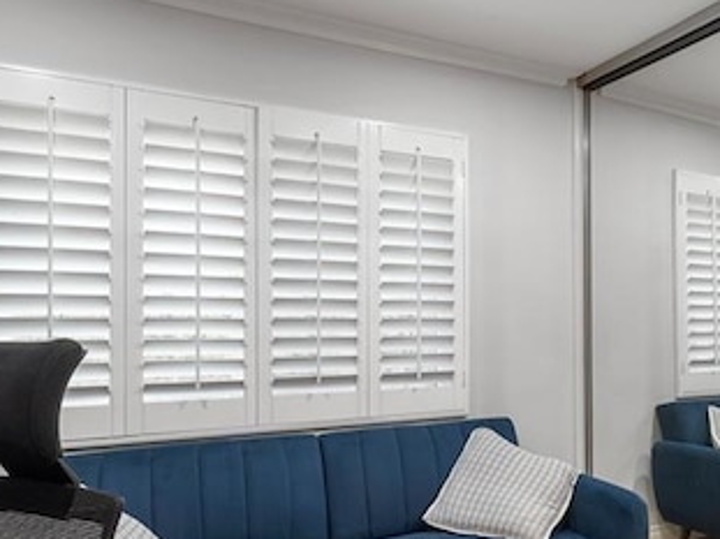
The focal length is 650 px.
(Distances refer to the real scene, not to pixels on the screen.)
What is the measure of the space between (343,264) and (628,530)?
1.56 meters

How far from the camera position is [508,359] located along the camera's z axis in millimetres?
3170

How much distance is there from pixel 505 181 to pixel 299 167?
1.08 m

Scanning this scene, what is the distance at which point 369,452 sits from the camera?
2.63 metres

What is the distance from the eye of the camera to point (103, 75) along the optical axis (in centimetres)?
260

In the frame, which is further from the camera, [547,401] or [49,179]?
[547,401]

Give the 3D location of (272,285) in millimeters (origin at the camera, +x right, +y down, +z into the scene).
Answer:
(-343, 78, 2684)

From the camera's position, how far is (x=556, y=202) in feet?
11.0

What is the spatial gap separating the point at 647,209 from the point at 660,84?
2.00 feet

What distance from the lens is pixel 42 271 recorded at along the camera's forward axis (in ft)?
7.87

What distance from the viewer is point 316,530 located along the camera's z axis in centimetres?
246

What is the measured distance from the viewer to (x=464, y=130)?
3169mm

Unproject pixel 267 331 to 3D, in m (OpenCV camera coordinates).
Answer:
(-0.36, 0.27, 2.67)

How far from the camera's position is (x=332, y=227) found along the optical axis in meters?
2.81

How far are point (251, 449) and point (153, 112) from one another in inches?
52.5

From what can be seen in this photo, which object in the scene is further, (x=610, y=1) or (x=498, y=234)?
(x=498, y=234)

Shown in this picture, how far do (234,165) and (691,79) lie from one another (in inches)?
83.6

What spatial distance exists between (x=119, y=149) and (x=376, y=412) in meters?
1.46

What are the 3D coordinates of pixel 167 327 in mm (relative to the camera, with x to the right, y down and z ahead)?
(-715, 233, 2538)

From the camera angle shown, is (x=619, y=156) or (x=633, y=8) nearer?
(x=633, y=8)

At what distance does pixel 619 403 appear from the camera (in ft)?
10.7
